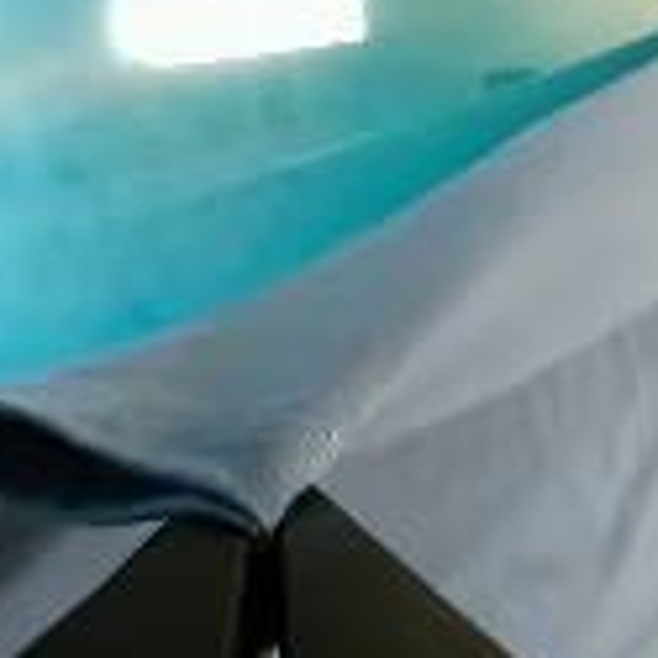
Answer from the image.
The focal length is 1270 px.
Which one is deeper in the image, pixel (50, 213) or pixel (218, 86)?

pixel (218, 86)

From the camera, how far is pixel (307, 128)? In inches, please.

12

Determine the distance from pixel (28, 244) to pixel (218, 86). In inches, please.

3

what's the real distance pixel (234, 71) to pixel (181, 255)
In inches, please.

2

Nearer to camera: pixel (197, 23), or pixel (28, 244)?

pixel (28, 244)

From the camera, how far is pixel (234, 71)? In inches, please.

11

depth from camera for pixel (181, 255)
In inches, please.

11

